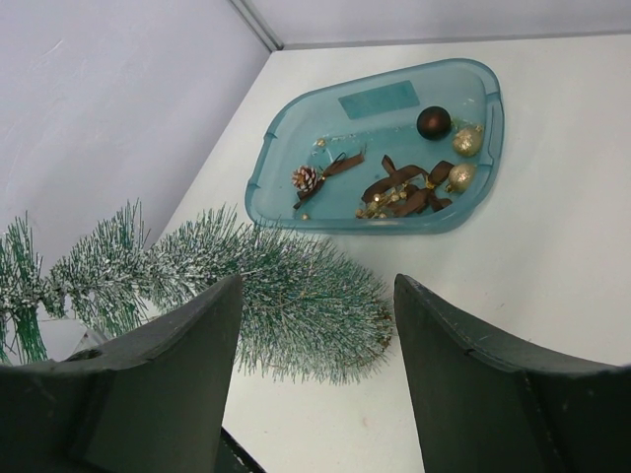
> how far is point column 321, row 190 from point column 450, row 73 in real life
[cm]
25.8 cm.
> how far is point column 435, row 154 from point column 280, row 203 in real life
[cm]
25.9 cm.
> how far is point column 574, row 352 from point column 394, row 451 in real life
[cm]
21.4 cm.
